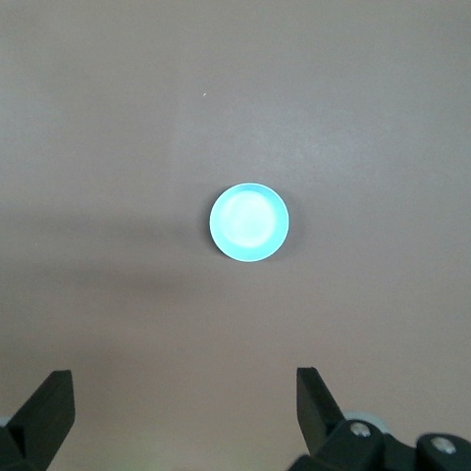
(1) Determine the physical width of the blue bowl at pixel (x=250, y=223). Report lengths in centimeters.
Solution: Approximately 12.3 cm.
